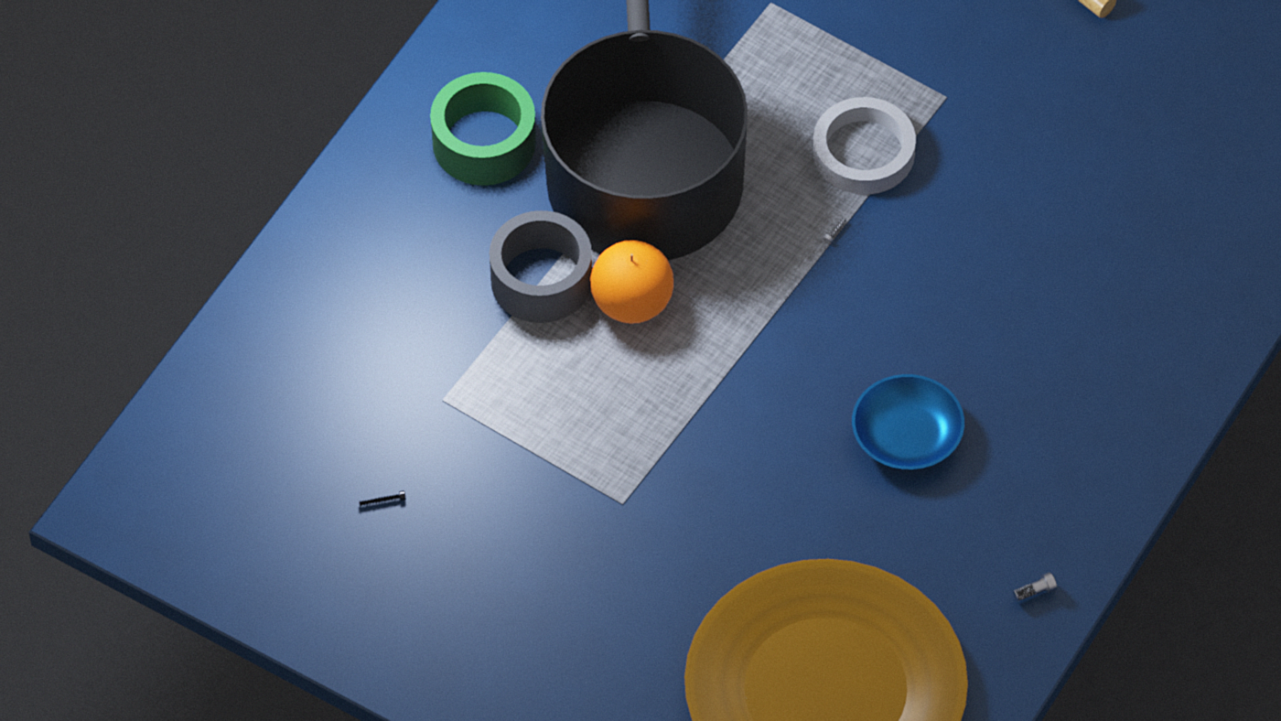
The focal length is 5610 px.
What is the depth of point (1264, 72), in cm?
557.8
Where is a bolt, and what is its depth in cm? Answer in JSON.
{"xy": [383, 499], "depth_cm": 530.6}
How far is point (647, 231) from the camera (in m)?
5.409
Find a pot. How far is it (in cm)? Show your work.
Pixel: (645, 139)
Opposite edges: (564, 61), (727, 224)
Apparent size = √((727 - 564)² + (224 - 61)²) = 231 px
Real size ≈ 22.5 cm
Distance from the camera = focal length · real size / apparent size = 5610 · 22.5 / 231 = 546.4 cm
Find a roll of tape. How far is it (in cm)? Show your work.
Pixel: (864, 113)
Opposite edges: (813, 145), (914, 145)
Apparent size = 914 - 813 = 101 px
Real size ≈ 9.9 cm
Distance from the camera = focal length · real size / apparent size = 5610 · 9.9 / 101 = 549.9 cm
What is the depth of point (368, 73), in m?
6.341
